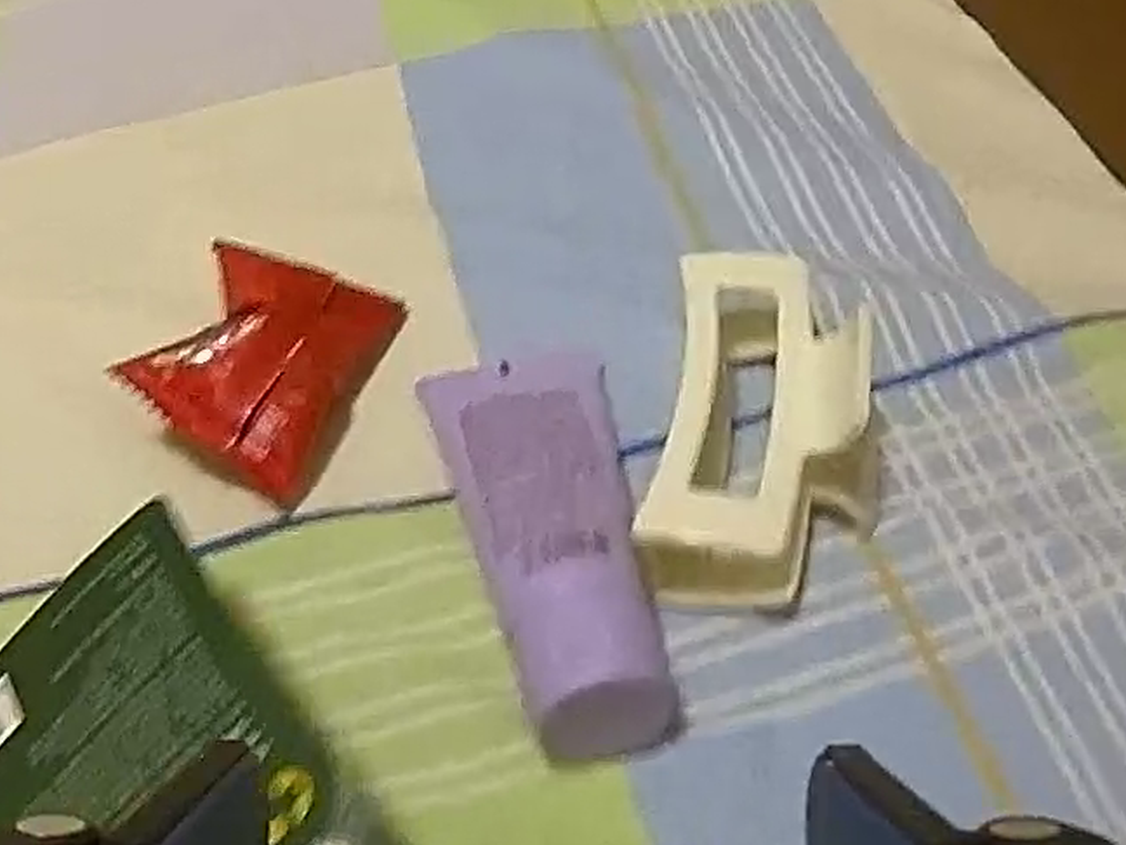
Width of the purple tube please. 1.2 inches
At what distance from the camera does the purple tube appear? 11.4 inches
